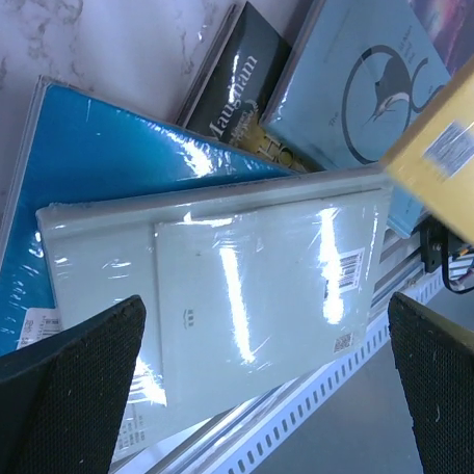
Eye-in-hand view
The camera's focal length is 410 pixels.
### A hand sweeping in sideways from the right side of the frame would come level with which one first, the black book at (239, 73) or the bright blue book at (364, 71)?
The bright blue book

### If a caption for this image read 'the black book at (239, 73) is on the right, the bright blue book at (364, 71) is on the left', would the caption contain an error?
Yes

